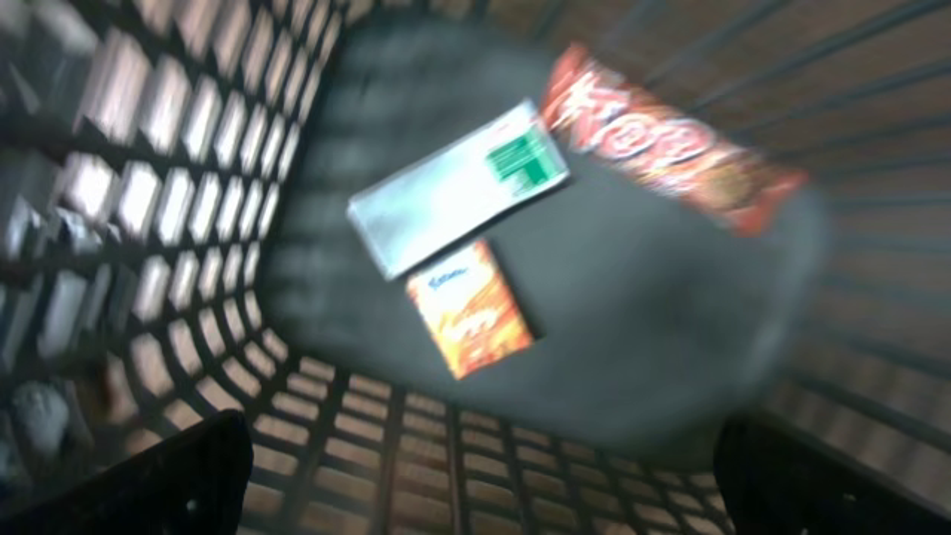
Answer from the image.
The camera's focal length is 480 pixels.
The span of the orange packet at <461, 294> from edge to edge is 5 centimetres.
A straight line from the orange packet at <461, 294> to the red snack wrapper at <602, 113> would be 14 centimetres long.
In camera coordinates, the orange packet at <461, 294> has a depth of 30 centimetres.
